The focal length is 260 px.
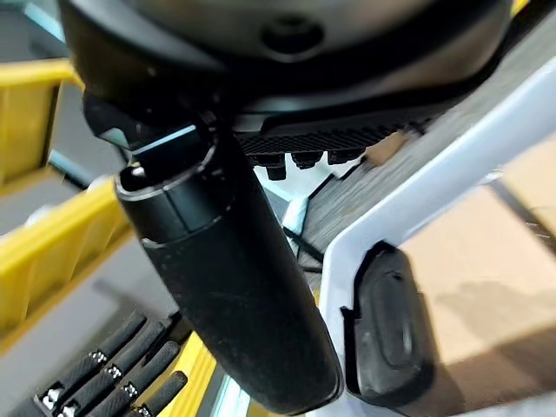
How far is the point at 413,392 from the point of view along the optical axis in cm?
31.0

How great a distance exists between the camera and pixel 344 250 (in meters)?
0.574

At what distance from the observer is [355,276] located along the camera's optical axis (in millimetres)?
534

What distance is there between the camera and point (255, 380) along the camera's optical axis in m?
0.072

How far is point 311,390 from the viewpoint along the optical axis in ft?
0.277

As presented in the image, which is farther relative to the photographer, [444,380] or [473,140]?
[473,140]

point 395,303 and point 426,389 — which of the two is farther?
point 395,303

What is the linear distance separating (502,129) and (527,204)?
13.7 cm

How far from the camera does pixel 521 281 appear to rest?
0.285m

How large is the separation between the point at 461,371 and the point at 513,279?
0.398ft

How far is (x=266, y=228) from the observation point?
61 mm

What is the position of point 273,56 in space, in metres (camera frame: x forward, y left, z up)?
(0.043, 0.001, 0.027)

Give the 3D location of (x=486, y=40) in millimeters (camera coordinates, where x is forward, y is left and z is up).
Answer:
(44, -36, 30)

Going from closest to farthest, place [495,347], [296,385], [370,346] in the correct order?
[296,385] → [495,347] → [370,346]

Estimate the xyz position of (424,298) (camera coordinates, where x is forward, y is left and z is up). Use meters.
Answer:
(0.379, -0.216, -0.120)

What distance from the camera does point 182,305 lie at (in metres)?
0.062

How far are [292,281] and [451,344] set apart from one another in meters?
0.344

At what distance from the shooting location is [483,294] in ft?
1.026

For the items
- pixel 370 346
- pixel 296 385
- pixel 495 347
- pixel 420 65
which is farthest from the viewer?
pixel 370 346

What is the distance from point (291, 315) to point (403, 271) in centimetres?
41.7

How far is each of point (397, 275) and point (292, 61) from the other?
1.474 ft

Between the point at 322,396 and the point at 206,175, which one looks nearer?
the point at 206,175
